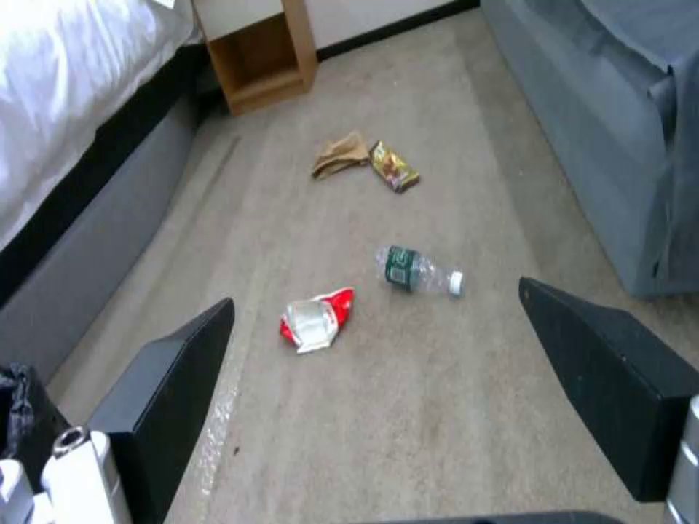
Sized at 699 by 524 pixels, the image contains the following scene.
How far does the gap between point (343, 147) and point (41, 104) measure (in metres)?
0.767

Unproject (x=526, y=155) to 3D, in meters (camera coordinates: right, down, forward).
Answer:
(0.443, -0.194, 0.898)

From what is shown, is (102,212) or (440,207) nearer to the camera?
(440,207)

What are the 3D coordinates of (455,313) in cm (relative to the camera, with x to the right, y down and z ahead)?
(19.8, 7.7, 67.0)

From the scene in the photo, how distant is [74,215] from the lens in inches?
38.64

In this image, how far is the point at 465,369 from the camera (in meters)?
0.594

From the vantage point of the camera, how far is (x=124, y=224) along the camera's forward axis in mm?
1114

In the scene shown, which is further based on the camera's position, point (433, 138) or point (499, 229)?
point (433, 138)

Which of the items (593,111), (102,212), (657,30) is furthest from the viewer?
(102,212)

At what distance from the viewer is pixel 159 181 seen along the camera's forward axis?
1312 mm

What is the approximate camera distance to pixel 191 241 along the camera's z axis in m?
1.128

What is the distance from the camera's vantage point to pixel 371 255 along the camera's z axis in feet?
2.764

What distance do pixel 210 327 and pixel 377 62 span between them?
170.1 cm

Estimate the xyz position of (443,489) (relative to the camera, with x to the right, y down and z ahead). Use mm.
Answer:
(130, 239, 494)

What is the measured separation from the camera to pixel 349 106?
1.426 metres

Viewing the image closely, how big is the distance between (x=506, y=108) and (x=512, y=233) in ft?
1.492

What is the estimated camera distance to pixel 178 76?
1.525 metres

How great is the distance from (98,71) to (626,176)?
1.282 meters

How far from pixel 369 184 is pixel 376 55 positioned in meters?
0.885

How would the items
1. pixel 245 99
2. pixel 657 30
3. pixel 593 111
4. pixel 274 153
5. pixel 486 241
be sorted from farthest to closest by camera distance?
pixel 245 99 > pixel 274 153 > pixel 486 241 > pixel 593 111 > pixel 657 30

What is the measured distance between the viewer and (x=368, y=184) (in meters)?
1.036

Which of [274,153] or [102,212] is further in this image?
[274,153]

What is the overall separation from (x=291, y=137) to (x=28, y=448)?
114.1 cm
